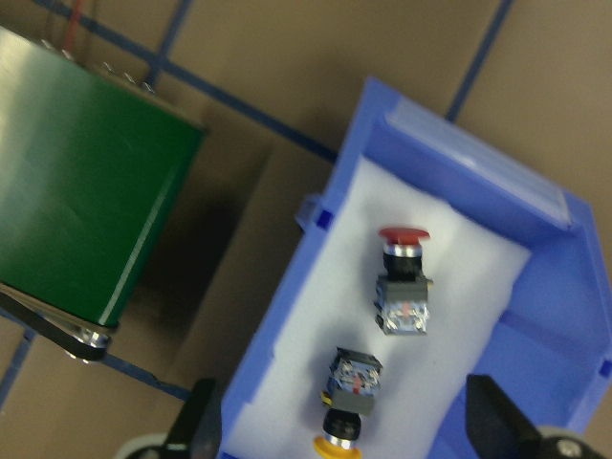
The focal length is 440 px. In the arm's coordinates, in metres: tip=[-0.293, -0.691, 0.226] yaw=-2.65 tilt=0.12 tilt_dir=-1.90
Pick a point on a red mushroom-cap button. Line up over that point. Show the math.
Red mushroom-cap button: at (396, 234)
Spot straight below the gripper: (302, 296)
Offset right in the image: about 0.069 m
Offset up in the image: about 0.051 m
Image right, in the arm's axes = (cos(yaw), sin(yaw)) = (cos(-2.65), sin(-2.65)) = (-0.882, -0.472)
Image up, in the arm's axes = (-sin(yaw), cos(yaw)) = (0.472, -0.882)
Move = offset right * image right + offset up * image up = 0.069 * (-0.882, -0.472) + 0.051 * (0.472, -0.882) = (-0.037, -0.078) m
New position = tip + move = (-0.293, -0.691) + (-0.037, -0.078) = (-0.330, -0.769) m
Distance to move = sqrt((-0.037)^2 + (-0.078)^2) = 0.086 m
Already lined up (within 0.02 m)? 0.086 >= 0.02, so no
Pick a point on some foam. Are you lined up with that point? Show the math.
Foam: at (474, 265)
Spot straight below the gripper: (302, 296)
Offset right in the image: about 0.148 m
Offset up in the image: about 0.023 m
Image right, in the arm's axes = (cos(yaw), sin(yaw)) = (cos(-2.65), sin(-2.65)) = (-0.882, -0.472)
Image up, in the arm's axes = (-sin(yaw), cos(yaw)) = (0.472, -0.882)
Move = offset right * image right + offset up * image up = 0.148 * (-0.882, -0.472) + 0.023 * (0.472, -0.882) = (-0.120, -0.090) m
New position = tip + move = (-0.293, -0.691) + (-0.120, -0.090) = (-0.413, -0.781) m
Distance to move = sqrt((-0.120)^2 + (-0.090)^2) = 0.150 m
Lined up (within 0.02 m)? 0.150 >= 0.02, so no
